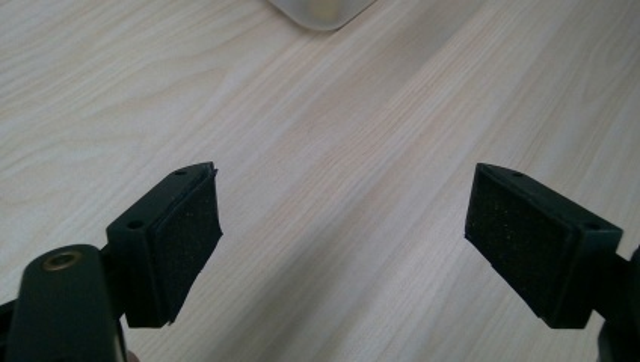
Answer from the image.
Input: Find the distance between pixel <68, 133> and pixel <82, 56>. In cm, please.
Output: Around 4.5 cm.
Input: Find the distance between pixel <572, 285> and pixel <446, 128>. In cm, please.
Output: Around 13.3 cm.
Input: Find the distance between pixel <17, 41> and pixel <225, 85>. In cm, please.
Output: Around 10.5 cm.
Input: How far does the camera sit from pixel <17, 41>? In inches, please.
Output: The depth is 6.5 in.
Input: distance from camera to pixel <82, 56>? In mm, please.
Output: Roughly 169 mm.
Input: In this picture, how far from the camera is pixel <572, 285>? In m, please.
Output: Depth: 0.070 m.
